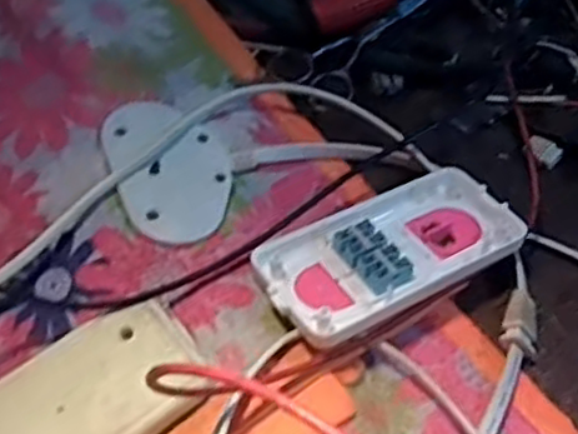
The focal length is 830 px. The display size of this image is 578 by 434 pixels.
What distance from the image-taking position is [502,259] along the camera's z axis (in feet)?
1.307

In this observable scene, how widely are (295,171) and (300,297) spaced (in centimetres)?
8.5

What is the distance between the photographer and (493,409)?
1.168ft

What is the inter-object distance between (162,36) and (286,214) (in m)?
0.129

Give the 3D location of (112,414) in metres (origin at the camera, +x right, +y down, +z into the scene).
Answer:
(-0.069, 0.079, 0.336)

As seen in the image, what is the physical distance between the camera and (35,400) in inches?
13.40

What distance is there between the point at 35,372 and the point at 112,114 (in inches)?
5.21

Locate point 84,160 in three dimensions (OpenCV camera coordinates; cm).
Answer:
(-9.5, -2.6, 40.6)

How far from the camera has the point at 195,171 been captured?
404 millimetres

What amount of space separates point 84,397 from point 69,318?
0.044 meters

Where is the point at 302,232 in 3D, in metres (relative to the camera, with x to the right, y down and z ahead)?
(0.007, 0.007, 0.390)

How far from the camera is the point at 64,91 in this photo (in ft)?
1.396

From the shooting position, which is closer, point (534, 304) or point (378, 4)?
point (534, 304)

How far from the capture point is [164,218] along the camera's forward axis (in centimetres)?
38.7

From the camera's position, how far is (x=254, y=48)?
1.612ft

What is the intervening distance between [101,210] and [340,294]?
0.381ft

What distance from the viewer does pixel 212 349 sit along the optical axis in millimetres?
360

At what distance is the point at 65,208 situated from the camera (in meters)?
0.397

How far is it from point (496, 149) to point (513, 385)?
144mm
